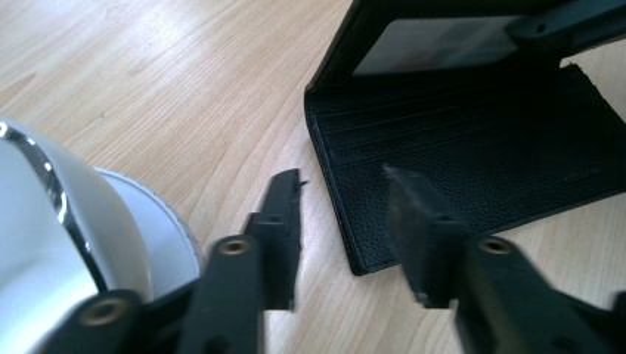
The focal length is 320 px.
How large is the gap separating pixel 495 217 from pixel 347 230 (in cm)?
7.8

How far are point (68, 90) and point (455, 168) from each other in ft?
0.800

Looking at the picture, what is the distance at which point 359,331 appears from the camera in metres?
0.151

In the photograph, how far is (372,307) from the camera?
15.6 cm

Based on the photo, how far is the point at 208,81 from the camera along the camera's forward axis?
21.3 centimetres

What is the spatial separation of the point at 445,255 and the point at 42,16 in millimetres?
312

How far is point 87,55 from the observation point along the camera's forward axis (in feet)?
0.722

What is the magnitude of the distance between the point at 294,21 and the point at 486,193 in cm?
18.0

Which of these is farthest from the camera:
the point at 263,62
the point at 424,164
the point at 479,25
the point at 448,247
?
the point at 263,62

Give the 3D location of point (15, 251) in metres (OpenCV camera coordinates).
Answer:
(-0.128, 0.032, 0.137)

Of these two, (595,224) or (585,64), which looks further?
(585,64)

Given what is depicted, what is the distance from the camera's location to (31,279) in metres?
0.140

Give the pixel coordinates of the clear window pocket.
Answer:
(434, 44)

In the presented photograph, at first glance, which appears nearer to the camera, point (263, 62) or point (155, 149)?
point (155, 149)

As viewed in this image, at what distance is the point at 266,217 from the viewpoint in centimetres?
7.8

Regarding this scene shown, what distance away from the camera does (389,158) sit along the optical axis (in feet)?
0.563

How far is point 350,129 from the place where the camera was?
6.90 inches

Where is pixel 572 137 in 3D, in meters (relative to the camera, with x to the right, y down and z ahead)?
(0.152, -0.023, 0.186)
